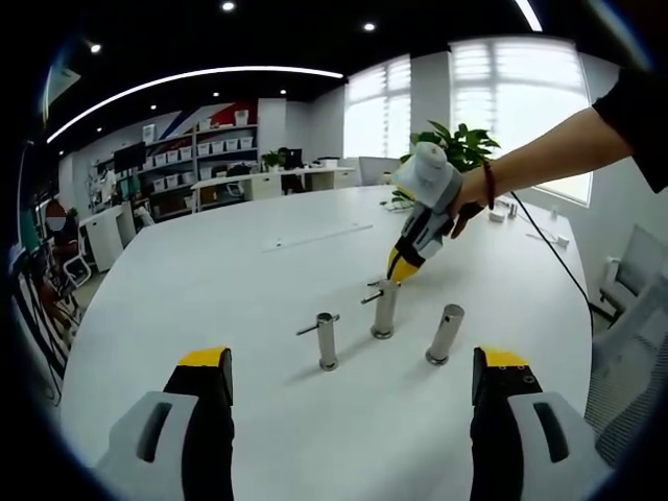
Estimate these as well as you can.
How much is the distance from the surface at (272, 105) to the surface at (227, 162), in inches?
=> 71.6 inches
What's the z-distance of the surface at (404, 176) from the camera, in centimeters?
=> 24.9 centimeters
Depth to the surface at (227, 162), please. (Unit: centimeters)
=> 416.1 centimeters
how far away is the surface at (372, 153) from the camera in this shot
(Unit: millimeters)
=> 3595 millimeters
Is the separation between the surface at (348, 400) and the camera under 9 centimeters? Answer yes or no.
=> no
